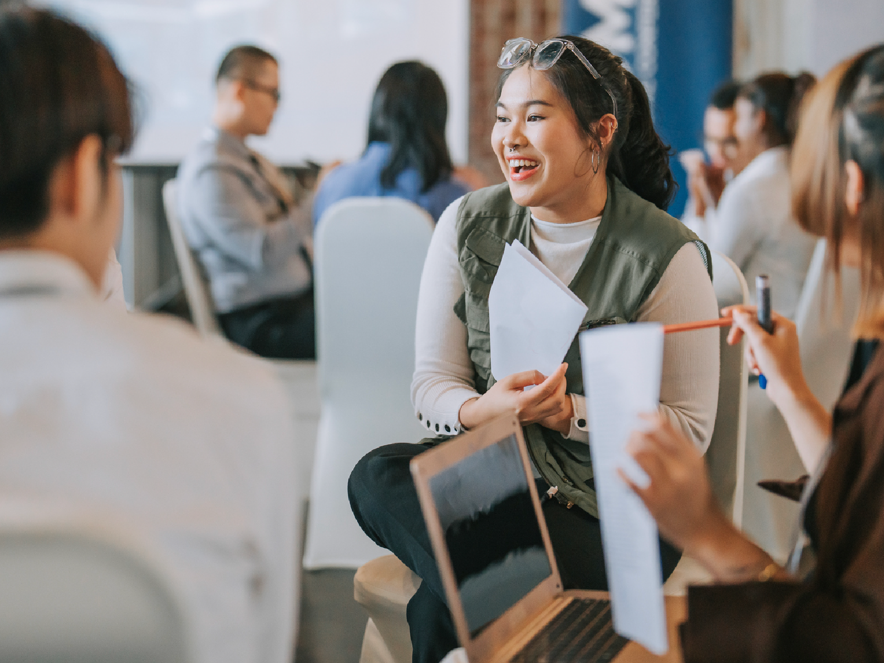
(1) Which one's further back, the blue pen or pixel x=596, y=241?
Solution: Pixel x=596, y=241
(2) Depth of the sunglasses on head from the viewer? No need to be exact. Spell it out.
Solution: One hundred eighty-four centimetres
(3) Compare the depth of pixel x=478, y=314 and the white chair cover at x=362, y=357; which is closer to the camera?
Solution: Pixel x=478, y=314
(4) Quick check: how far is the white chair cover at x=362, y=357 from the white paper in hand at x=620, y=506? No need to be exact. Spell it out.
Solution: One hundred thirty-three centimetres
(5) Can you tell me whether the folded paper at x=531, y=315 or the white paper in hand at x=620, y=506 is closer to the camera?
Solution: The white paper in hand
